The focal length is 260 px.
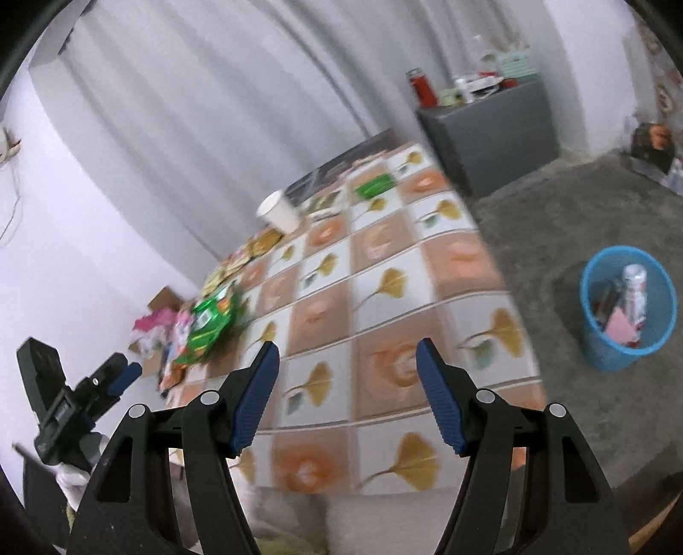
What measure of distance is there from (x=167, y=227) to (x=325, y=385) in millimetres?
1453

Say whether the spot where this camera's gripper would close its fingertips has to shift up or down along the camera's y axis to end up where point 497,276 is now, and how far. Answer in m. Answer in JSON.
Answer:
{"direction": "up", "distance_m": 0.040}

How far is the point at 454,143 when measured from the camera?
2.672ft

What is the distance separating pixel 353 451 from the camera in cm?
17.9

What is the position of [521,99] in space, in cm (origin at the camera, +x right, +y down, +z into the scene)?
(66.5, -70.3, 66.7)

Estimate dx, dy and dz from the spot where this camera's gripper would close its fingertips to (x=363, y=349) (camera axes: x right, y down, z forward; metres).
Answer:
(0.013, 0.028, 0.114)

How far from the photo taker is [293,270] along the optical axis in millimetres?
423

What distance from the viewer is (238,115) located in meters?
0.959

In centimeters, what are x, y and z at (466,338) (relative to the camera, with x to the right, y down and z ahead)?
(9.3, 4.6, 19.2)

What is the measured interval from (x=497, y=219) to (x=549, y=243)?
0.783 feet

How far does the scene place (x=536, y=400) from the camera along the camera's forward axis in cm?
13.0

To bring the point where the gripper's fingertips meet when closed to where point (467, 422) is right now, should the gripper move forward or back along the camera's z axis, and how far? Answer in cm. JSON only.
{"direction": "back", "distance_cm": 6.3}

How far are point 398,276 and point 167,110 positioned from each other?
1376mm

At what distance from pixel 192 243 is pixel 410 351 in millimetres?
1538

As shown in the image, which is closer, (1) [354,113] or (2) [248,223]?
(1) [354,113]

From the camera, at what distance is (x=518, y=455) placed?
0.377 feet

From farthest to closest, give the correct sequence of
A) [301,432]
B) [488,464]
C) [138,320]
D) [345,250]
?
[138,320] → [345,250] → [301,432] → [488,464]

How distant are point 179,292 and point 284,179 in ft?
2.805

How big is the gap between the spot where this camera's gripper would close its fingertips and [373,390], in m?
0.099

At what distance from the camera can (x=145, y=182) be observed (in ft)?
3.560

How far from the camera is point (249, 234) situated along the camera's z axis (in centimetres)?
139.2

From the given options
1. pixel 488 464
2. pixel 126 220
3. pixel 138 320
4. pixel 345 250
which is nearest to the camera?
pixel 488 464

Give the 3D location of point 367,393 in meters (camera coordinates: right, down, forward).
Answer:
(0.016, 0.096, 0.209)

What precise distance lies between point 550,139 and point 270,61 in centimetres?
125.9

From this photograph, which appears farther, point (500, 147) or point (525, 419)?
point (500, 147)

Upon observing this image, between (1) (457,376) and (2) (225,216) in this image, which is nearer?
(1) (457,376)

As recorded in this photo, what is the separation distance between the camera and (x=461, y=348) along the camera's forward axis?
0.189 metres
